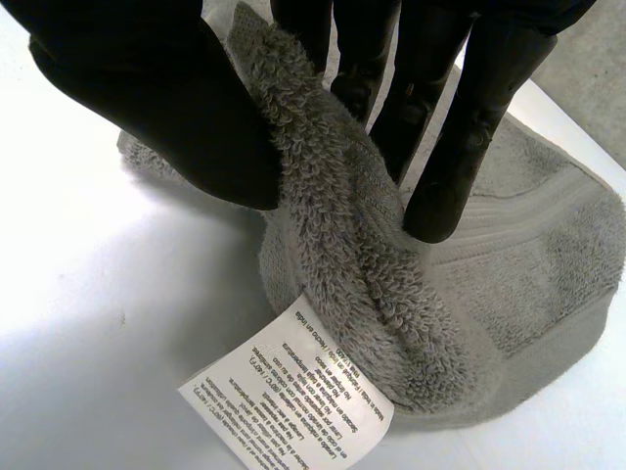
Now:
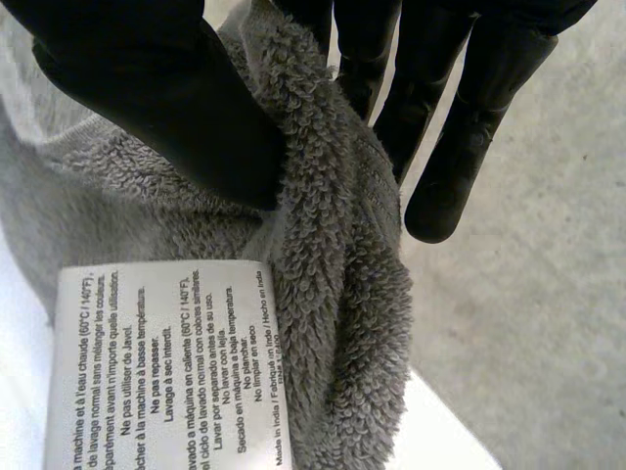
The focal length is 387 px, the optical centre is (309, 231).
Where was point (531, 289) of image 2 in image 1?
out of view
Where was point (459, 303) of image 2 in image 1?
out of view
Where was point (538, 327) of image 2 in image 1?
out of view
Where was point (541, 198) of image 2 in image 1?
out of view
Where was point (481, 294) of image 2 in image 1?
out of view
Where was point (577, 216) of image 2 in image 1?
out of view
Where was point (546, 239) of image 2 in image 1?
out of view
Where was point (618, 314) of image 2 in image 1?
out of view
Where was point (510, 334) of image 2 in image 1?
out of view
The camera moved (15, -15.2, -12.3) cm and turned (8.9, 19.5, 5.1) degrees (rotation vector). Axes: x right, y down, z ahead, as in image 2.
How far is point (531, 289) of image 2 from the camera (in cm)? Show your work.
In image 1: out of view, so can't triangulate
Depth ≈ 60.3 cm
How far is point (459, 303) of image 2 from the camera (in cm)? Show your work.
In image 1: out of view, so can't triangulate
Depth ≈ 66.3 cm
